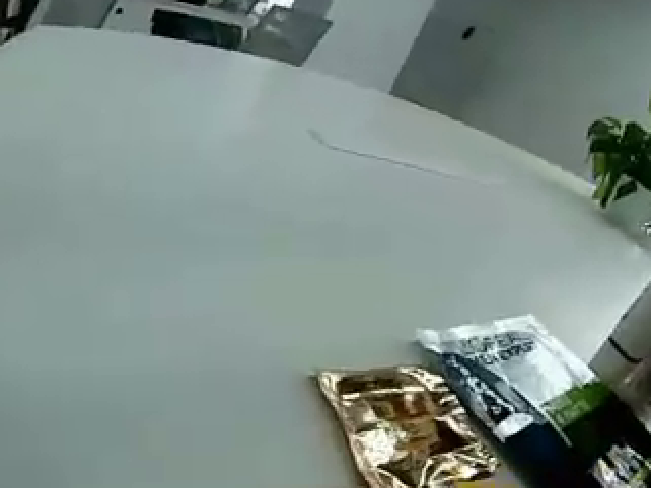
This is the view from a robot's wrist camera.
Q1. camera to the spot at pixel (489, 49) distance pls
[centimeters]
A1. 290.8

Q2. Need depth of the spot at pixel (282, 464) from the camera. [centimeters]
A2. 12.6

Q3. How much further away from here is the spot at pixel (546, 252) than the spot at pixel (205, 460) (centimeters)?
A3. 30.4

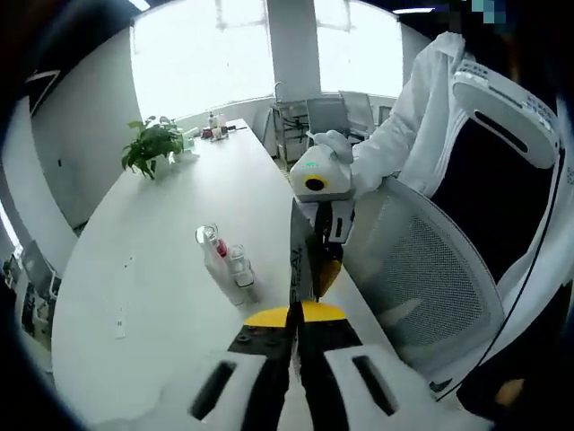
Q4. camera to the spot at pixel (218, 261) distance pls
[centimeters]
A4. 24.6

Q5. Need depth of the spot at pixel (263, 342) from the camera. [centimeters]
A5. 6.5

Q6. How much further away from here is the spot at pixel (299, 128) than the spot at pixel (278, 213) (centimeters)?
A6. 164.2

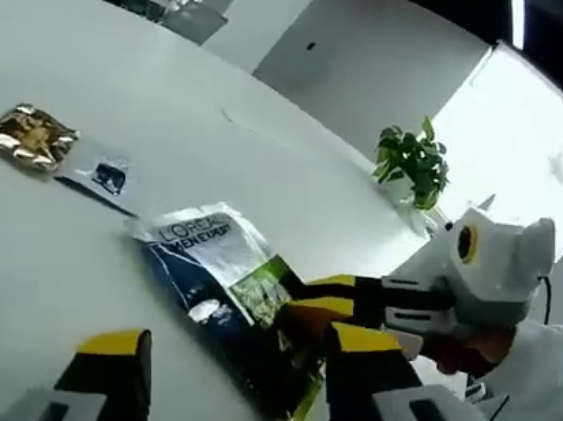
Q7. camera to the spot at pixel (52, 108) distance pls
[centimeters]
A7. 16.3

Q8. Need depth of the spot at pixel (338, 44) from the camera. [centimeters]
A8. 289.8

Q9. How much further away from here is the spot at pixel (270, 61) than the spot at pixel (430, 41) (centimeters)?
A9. 109.1

